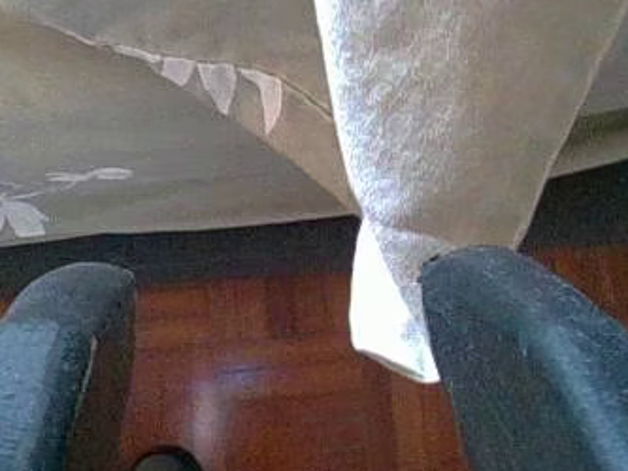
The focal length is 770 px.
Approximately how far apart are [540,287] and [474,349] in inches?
0.45

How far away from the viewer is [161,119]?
27.4cm

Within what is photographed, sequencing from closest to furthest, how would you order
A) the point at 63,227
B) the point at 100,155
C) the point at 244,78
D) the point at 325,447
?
the point at 244,78 → the point at 100,155 → the point at 63,227 → the point at 325,447

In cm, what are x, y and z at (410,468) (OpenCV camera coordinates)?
(9.2, 22.5, 74.3)

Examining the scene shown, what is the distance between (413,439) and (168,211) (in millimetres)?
468

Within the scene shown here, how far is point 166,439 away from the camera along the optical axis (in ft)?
2.47

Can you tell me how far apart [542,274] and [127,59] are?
0.19 m

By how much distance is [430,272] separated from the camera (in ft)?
0.34

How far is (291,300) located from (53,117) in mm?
509

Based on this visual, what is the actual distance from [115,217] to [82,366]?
29.7cm

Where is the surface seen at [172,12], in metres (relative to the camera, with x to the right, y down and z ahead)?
(-0.039, -0.061, 0.207)

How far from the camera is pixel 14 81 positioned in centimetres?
24.8

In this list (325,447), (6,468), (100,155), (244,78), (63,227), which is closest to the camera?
(6,468)

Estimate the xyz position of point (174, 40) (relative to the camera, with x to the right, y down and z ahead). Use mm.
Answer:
(-40, -56, 217)

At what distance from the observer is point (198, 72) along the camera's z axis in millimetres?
231

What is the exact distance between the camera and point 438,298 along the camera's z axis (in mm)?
102

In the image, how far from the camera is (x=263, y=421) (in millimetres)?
750

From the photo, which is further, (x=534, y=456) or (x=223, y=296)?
(x=223, y=296)

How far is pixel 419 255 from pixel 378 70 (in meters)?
0.04

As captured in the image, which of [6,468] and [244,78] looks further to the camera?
[244,78]

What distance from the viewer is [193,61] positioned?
8.81 inches

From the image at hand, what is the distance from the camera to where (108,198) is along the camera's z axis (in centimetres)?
33.5

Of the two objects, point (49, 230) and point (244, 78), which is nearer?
point (244, 78)
